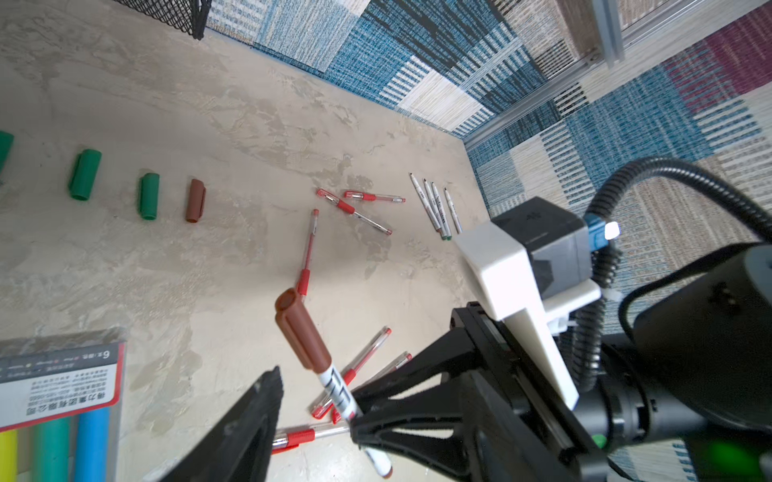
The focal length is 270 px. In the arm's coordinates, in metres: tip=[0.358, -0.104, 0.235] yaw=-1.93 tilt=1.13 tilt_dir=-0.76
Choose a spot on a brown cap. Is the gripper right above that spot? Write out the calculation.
Brown cap: pixel (301, 330)
Spot straight below the gripper: (217, 393)
Offset right in the picture ≈ -0.015 m (as if seen from straight overhead; perspective puts the point's pixel right of the landing spot)
Offset up in the picture ≈ 0.021 m
Picture right, in the arm's axes = (cos(yaw), sin(yaw)) = (cos(-1.93), sin(-1.93)) = (-0.352, -0.936)
Picture up, in the arm's axes = (-sin(yaw), cos(yaw)) = (0.936, -0.352)
Move = offset right × picture right + offset up × picture up = -0.015 × (-0.352, -0.936) + 0.021 × (0.936, -0.352) = (0.025, 0.007) m
Goal = tip + move = (0.358, -0.104) + (0.025, 0.007) = (0.383, -0.097) m
Length of the move = √(0.025² + 0.007²) = 0.026 m
Lined up (within 0.02 m)? 0.026 ≥ 0.02, so no
